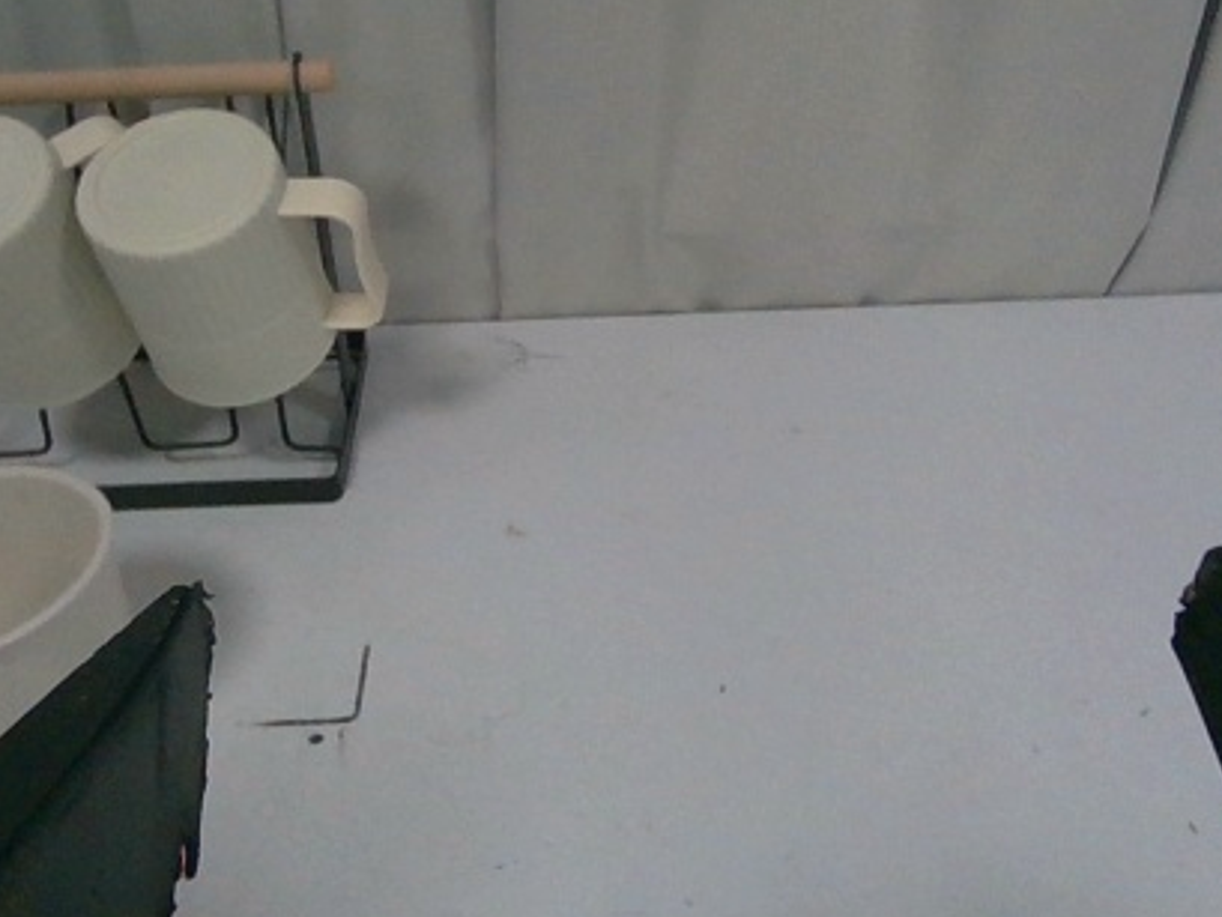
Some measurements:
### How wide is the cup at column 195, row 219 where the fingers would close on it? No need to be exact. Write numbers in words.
Four inches.

